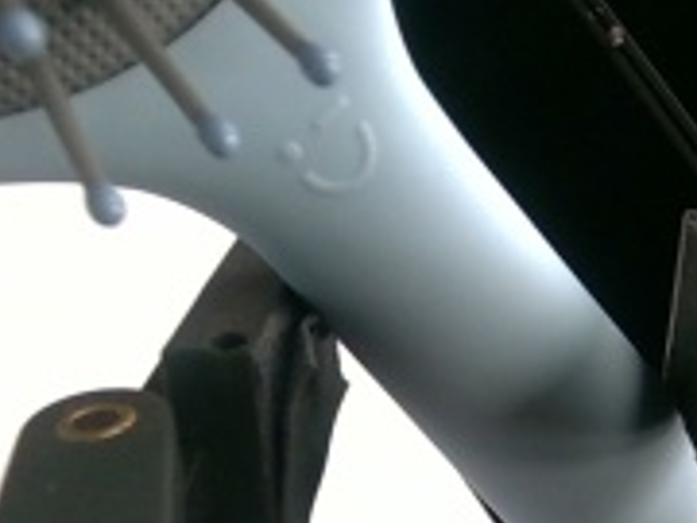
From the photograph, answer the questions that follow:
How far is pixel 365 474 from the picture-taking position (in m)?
0.421

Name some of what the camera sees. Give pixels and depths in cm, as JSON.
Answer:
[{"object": "handle", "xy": [513, 397], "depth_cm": 10.3}]

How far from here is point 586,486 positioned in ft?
0.352

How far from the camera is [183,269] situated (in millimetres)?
399

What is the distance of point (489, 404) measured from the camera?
0.104 meters

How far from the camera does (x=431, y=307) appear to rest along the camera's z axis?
0.324 feet

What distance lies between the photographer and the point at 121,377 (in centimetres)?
29.8
